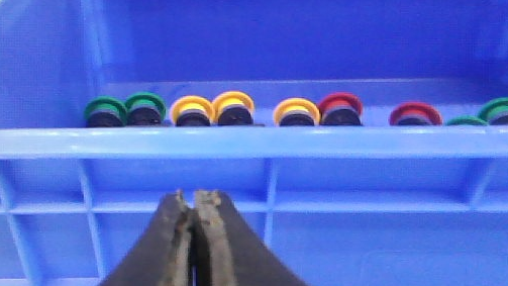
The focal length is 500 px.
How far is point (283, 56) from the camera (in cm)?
47.5
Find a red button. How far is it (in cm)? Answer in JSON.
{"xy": [340, 106], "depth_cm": 40.9}
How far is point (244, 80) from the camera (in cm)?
49.3
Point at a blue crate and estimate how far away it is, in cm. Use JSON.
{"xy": [172, 140], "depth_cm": 16.6}
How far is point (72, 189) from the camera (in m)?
0.178
